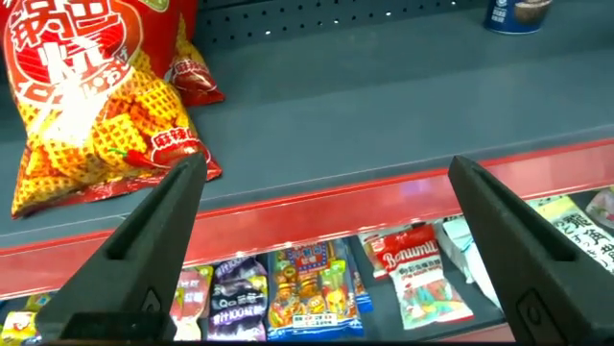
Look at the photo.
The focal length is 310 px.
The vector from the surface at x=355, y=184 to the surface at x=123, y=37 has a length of 7.2 inches.
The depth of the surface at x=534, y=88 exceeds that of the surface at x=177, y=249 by 6.3 inches.
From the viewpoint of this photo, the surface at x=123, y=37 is 8.2 inches away.
